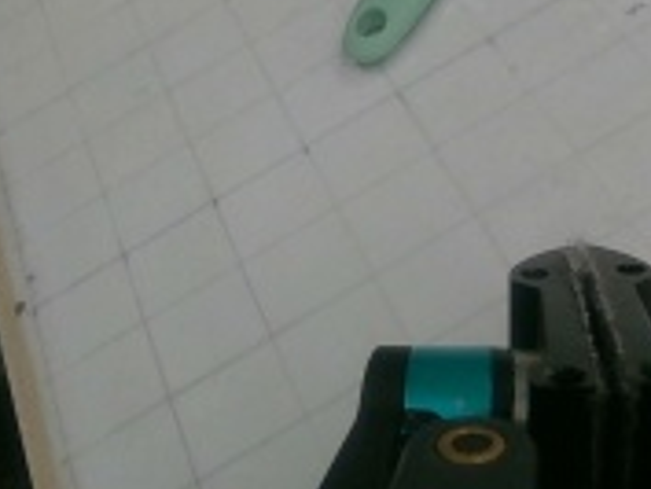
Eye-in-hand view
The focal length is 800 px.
Would you say the point at (564, 207) lies more than 7 centimetres from where the camera is?
yes

What's nearer the camera in this picture, the point at (638, 174) or the point at (494, 90)?
the point at (638, 174)

I need to know which is nearer the camera, the point at (487, 215) or the point at (351, 115).
the point at (487, 215)

Not the pixel distance, the real one: how far is the point at (406, 233) from the point at (638, 174)?
4.8 centimetres

